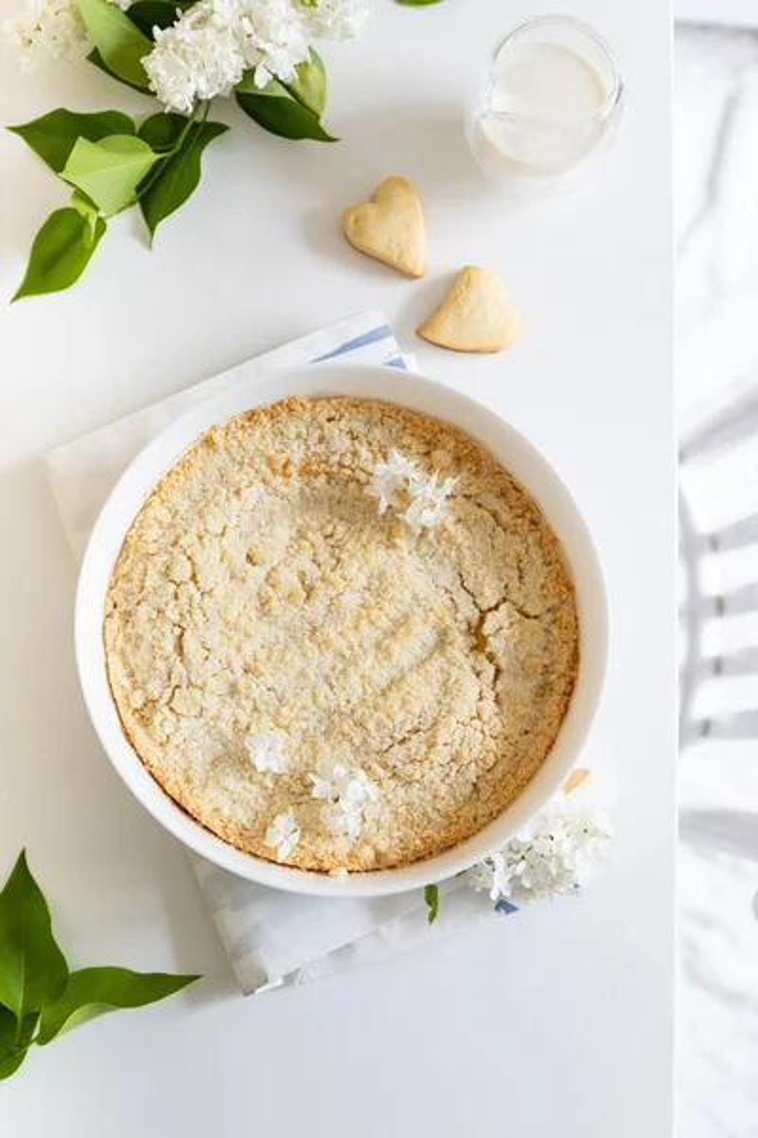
- The green leaf located at 105,996 — real length? No need to be exact. Use a full sentence.
- The longest visible dimension of the green leaf located at 105,996 is 85 mm.
- Now find how far the heart-shaped cookie located at 389,226 is from the glass jar of milk located at 544,105. No need to be exact. Use a full sentence.
- From the glass jar of milk located at 544,105 to the heart-shaped cookie located at 389,226 it is 106 mm.
- Do you know how wide the baked cake crust is? No need to be exact. Use a full sentence.
- The width across the baked cake crust works out to 239 mm.
- How far apart are the white linen napkin located at 239,903 and the green leaf located at 105,996 in real space, point to point? No need to be exact. Use a full sentence.
- The real-world distance between the white linen napkin located at 239,903 and the green leaf located at 105,996 is approximately 85 mm.
- Width of the white round baking dish please. No need to be exact. Use a full sentence.
- The white round baking dish has a width of 268 mm.
- Tell me the distance between the camera and the white linen napkin. No need to be exact. Use a full sentence.
- The white linen napkin appears at a camera distance of 1020 mm.
- For a two-finger grasp, how wide is the glass jar of milk? No need to be exact. Use a full sentence.
- The glass jar of milk measures 76 mm across.
